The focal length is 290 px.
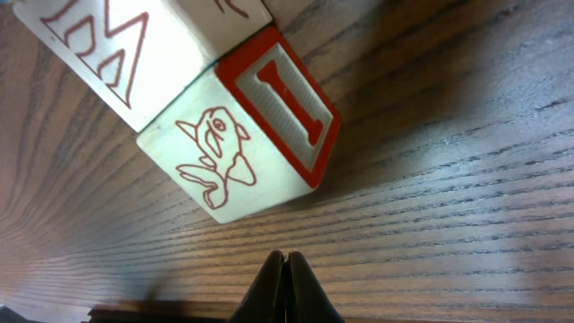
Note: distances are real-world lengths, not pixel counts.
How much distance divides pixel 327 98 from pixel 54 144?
13.0cm

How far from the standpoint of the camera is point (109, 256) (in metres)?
0.193

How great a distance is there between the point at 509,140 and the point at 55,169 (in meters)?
0.187

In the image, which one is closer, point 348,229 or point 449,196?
point 449,196

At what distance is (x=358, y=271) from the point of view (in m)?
0.115

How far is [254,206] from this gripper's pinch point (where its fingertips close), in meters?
0.035

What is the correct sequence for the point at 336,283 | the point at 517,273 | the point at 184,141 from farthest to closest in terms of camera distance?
the point at 336,283 > the point at 517,273 > the point at 184,141

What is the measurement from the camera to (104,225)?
16.7cm

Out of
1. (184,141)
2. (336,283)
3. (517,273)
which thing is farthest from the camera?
(336,283)

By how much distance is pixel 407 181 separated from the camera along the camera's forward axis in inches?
3.28

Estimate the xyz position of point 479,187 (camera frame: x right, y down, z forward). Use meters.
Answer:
(0.052, 0.007, 0.077)

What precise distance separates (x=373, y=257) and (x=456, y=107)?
63 mm

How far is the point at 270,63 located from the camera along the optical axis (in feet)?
0.211

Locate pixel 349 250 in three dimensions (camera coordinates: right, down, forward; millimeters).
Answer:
(24, 34, 110)

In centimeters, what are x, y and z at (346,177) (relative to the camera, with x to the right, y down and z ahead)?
(1.9, 0.5, 9.0)

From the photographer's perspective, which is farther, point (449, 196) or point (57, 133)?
point (57, 133)

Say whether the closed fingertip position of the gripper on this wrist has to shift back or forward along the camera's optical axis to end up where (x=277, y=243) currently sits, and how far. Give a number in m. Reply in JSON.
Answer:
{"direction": "forward", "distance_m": 0.027}

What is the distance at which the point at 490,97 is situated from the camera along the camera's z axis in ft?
0.209

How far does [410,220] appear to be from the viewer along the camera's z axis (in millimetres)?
91

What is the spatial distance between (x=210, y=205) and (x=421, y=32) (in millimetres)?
63

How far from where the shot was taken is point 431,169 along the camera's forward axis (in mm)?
79

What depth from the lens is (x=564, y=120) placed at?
62mm

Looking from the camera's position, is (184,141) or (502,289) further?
(502,289)

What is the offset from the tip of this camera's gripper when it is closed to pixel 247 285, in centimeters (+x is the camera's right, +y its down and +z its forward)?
(-1.9, 3.2, 5.9)

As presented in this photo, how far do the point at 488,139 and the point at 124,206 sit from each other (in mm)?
153

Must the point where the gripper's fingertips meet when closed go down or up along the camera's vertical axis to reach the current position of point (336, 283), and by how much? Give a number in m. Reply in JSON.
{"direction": "down", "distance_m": 0.018}

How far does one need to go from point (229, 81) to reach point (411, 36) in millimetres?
40
